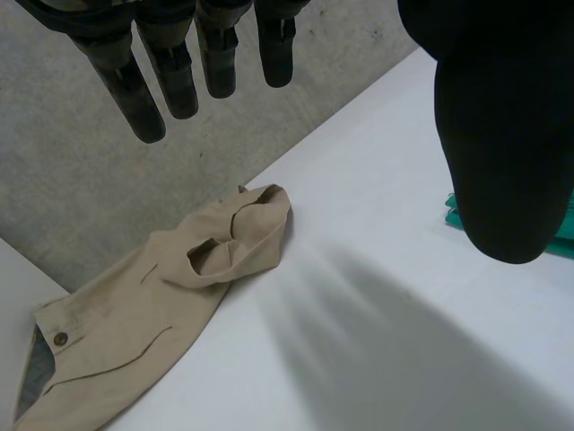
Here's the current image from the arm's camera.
<question>Compared with the spot at pixel (33, 401), is the spot at pixel (417, 393) closer to the camera?</question>
<answer>yes</answer>
<question>I'm wondering how far the spot at pixel (371, 166) is from the spot at pixel (105, 127). Use cm.</question>
<answer>roughly 47.6 cm</answer>
<question>Looking at this photo, what's the depth of the spot at pixel (371, 166) in cm?</question>
<answer>roughly 40.1 cm</answer>
